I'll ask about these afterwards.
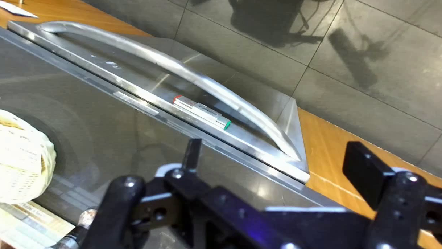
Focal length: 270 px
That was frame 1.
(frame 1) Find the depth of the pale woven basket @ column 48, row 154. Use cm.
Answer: Around 42.0 cm.
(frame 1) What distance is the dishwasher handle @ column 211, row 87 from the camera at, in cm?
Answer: Roughly 45.9 cm.
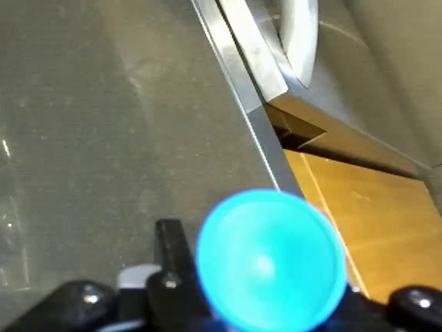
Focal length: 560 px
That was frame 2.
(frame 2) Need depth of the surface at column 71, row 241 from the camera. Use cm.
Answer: Its depth is about 36.5 cm.
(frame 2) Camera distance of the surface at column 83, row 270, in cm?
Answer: That's 35.8 cm.
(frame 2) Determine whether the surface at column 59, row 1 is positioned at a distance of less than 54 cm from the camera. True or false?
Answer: True
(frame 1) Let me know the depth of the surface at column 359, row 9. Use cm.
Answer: I'd say 105.5 cm.
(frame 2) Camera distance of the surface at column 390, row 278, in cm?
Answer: Maybe 51.9 cm.
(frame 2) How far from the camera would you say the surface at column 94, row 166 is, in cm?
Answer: Around 36.0 cm.
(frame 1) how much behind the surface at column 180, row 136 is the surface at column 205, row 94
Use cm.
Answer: The surface at column 205, row 94 sits 10.4 cm further back.
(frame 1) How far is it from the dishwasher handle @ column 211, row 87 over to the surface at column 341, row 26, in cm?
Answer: 88.1 cm
